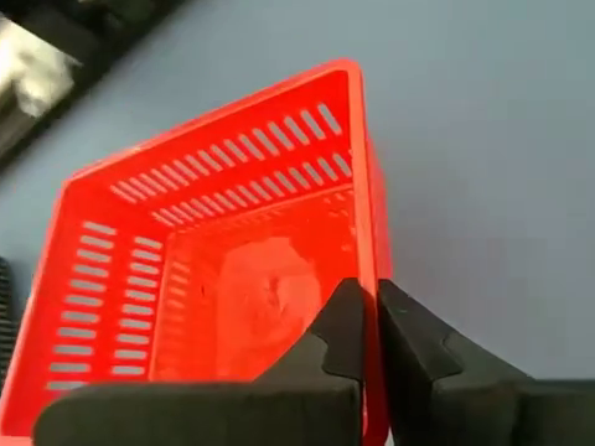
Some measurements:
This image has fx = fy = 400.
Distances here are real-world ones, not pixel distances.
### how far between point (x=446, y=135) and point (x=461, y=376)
175 mm

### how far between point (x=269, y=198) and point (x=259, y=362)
72 mm

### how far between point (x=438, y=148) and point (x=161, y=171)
136 mm

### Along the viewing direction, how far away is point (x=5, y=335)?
327 mm

